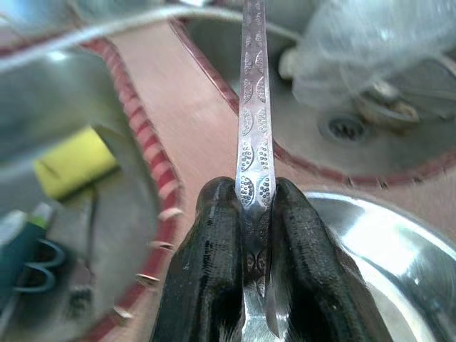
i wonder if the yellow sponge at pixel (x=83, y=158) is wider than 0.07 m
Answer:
yes
